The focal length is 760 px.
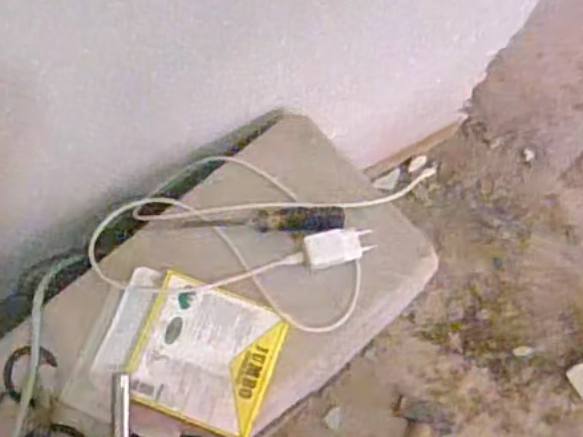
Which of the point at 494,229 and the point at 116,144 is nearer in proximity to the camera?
the point at 116,144

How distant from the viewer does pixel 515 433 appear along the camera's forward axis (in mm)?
1243

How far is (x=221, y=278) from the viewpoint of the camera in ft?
2.56

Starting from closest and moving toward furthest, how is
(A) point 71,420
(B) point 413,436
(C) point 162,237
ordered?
(A) point 71,420, (C) point 162,237, (B) point 413,436

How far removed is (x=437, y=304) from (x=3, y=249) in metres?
0.75

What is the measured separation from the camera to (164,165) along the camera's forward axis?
89.2 centimetres

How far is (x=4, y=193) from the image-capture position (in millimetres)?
798

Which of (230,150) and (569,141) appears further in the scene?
(569,141)

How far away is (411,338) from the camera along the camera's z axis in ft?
4.19

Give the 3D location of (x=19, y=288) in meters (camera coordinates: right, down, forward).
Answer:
(-0.299, 0.077, 0.824)

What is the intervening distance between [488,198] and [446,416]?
402 mm

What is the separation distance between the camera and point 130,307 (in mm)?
765

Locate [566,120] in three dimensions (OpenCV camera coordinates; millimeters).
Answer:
(512, -183, 1441)

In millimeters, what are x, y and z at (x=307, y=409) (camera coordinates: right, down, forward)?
(25, 305, 1215)

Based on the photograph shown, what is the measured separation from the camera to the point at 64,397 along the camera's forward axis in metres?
0.73

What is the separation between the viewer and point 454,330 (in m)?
1.29

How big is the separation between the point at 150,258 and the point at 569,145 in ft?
3.03

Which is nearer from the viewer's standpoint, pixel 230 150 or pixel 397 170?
pixel 230 150

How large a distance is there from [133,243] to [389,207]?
0.913ft

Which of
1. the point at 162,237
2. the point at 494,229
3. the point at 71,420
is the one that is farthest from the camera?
the point at 494,229

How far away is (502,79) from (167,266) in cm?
90.8

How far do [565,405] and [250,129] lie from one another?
0.74 metres

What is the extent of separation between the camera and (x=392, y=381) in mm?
1236
